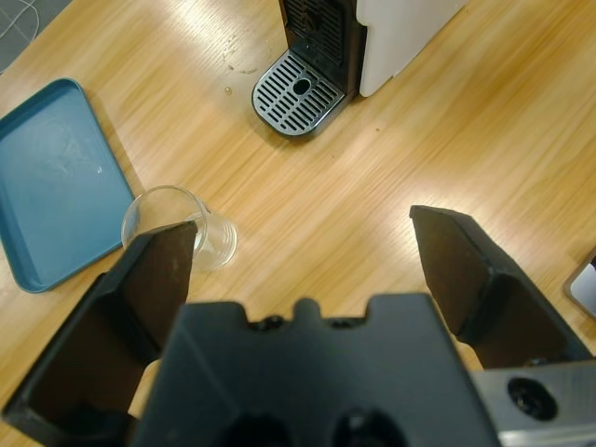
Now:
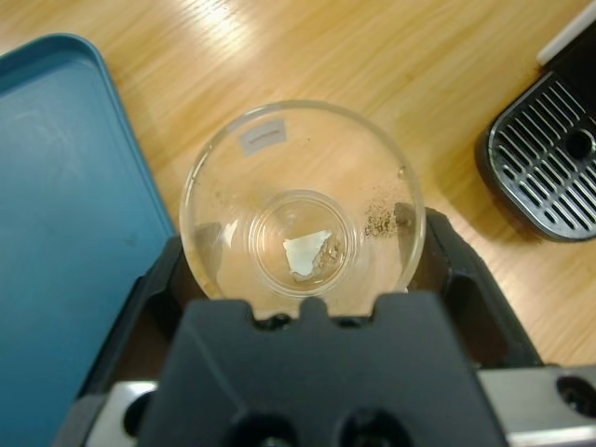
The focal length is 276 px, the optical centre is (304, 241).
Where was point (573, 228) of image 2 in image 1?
[295, 130]
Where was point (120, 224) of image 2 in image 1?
[94, 164]
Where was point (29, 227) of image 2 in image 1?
[55, 172]
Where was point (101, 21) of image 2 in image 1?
[80, 69]
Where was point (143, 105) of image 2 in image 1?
[102, 107]
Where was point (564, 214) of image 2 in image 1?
[291, 123]
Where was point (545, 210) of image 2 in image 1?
[281, 123]
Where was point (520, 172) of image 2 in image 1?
[268, 106]
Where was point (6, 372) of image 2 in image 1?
[48, 239]
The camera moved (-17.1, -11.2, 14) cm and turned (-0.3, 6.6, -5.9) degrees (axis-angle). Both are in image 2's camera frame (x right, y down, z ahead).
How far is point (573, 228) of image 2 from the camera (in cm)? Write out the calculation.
In image 1: (295, 130)
Lens distortion: small
Without the rotation = (295, 130) rotated by (0.3, -6.6, 5.9) degrees = (275, 125)
Parallax in x = 275 - 573 = -298 px
Pixels from centre = 275 - 304 = -29 px
Depth = (focal length * move right - pixels from centre * move ahead) / parallax = (276 * (-17.1) - (-29) * 14) / (-298) = (-4719.6 - (-406)) / (-298) = -4313.6 / (-298) = 14.5 cm
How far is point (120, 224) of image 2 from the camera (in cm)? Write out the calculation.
In image 1: (94, 164)
Lens distortion: small
Without the rotation = (94, 164) rotated by (0.3, -6.6, 5.9) degrees = (49, 129)
Parallax in y = 129 - 224 = -95 px
Pixels from centre = 129 - 241 = -112 px
Depth = (focal length * move down - pixels from centre * move ahead) / parallax = (276 * (-11.2) - (-112) * 14) / (-95) = (-3091.2 - (-1568)) / (-95) = -1523.2 / (-95) = 16.0 cm
